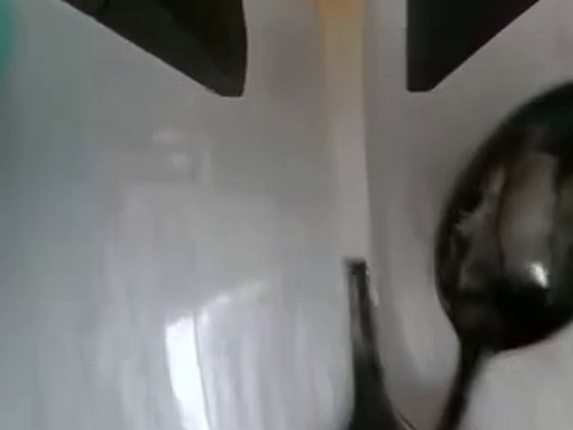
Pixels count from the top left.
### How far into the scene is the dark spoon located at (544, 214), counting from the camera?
About 110 mm

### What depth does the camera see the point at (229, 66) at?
About 97 mm

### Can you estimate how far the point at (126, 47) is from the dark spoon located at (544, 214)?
About 91 mm

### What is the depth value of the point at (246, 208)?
About 132 mm

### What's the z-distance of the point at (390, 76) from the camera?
About 128 mm

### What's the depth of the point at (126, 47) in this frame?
About 137 mm

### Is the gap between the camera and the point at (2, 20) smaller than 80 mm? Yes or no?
No

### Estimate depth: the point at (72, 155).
About 137 mm

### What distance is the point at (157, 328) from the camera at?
About 133 mm

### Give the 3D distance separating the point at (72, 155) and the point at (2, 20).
About 32 mm

